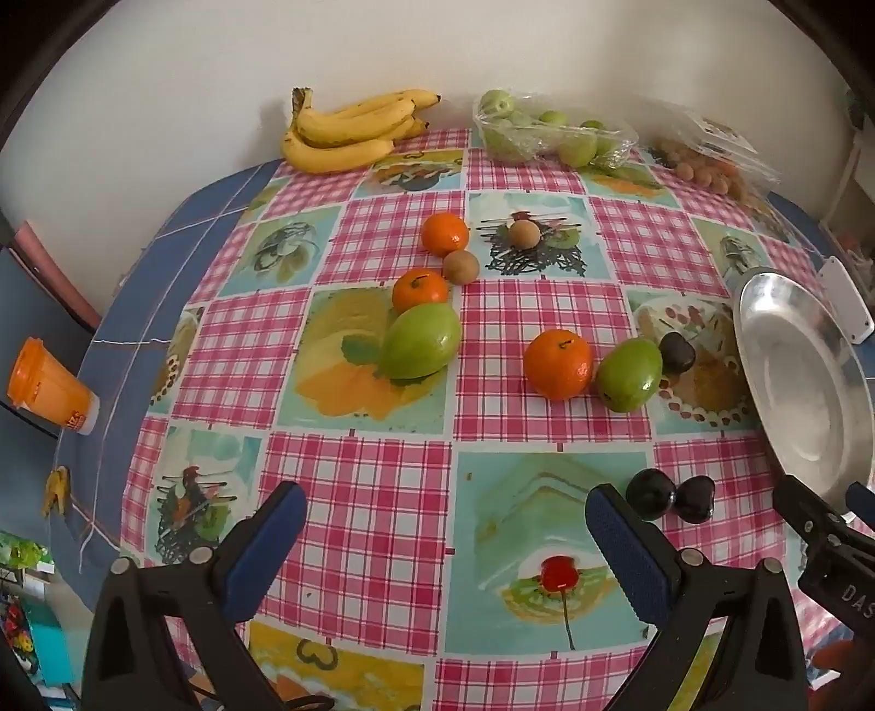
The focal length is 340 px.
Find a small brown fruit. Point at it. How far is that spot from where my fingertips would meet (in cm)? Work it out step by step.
Where the fingertips would meet: pixel (442, 472), depth ~ 13.1 cm
Small brown fruit: pixel (461, 267), depth ~ 22.6 cm
Ahead = object depth - fingertip depth = 22.6 - 13.1 = 9.5 cm
Right of the fingertips ~ 1.3 cm
Down from the fingertips ~ -11.7 cm
Total distance = sqrt(ahead**2 + right**2 + down**2) = sqrt(9.5**2 + 1.3**2 + (-11.7)**2) = 15.1 cm
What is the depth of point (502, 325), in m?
0.223
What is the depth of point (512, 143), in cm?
28.3
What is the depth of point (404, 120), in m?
0.323
